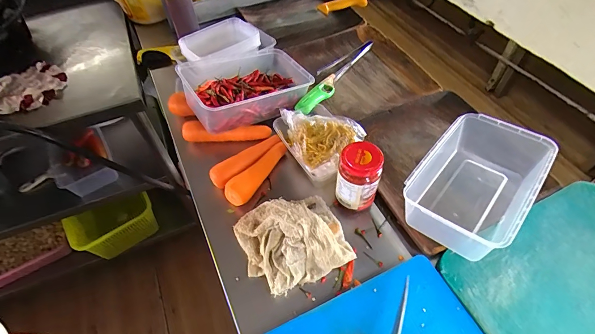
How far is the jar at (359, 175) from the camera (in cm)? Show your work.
Edge pixels: (365, 140), (353, 210)
Physical span ≈ 11.9 cm
Span in pixels = √((365 - 353)² + (210 - 140)²) = 71 px
Focal length ≈ 330 px
Distance from the camera = focal length · physical span / span in pixels = 330 · 11.9 / 71 = 55.3 cm
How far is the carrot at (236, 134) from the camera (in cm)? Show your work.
Edge pixels: (181, 131), (272, 131)
Physical span ≈ 18.9 cm
Span in pixels = 272 - 181 = 91 px
Distance from the camera = focal length · physical span / span in pixels = 330 · 18.9 / 91 = 68.5 cm
